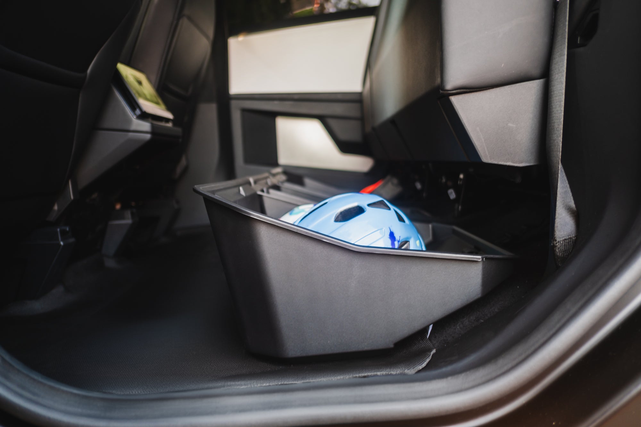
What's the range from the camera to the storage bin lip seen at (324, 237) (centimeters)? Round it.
61 cm.

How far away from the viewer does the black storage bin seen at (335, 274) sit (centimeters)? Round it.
It's roughly 63 cm from the lens.

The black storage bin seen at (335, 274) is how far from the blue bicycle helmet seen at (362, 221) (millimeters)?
179 mm

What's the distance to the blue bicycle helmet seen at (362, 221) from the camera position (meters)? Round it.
0.79 m from the camera.

